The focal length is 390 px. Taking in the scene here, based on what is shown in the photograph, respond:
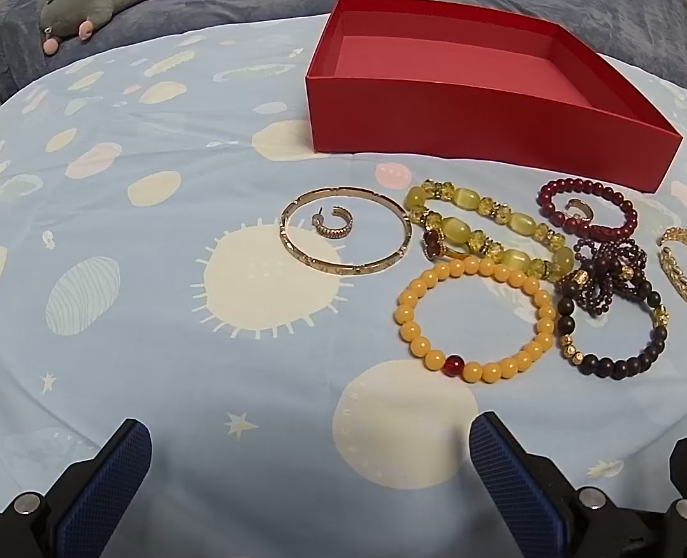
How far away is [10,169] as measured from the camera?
25.4 cm

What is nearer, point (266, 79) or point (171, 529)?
point (171, 529)

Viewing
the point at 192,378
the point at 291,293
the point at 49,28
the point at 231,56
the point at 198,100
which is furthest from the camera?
the point at 49,28

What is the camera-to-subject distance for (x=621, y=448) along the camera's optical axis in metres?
0.114

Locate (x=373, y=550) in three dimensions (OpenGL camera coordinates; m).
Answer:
(0.011, -0.083, -0.100)

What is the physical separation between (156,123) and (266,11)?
0.701 metres

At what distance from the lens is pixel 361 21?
1.147ft

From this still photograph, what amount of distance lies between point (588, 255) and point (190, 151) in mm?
241

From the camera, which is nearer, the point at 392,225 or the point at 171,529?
the point at 171,529

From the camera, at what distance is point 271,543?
0.333 feet

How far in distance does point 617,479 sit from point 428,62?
34.3 centimetres

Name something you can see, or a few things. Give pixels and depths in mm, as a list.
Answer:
- pale blue sheet [180, 336]: 149 mm

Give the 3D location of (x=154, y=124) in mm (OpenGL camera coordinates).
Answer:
(-143, 123, -263)

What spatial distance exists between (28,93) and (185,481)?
62.4 centimetres

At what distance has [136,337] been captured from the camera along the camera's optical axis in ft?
0.488

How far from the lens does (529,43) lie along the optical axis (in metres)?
0.341

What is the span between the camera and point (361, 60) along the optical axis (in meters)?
0.315

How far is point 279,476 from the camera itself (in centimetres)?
11.6
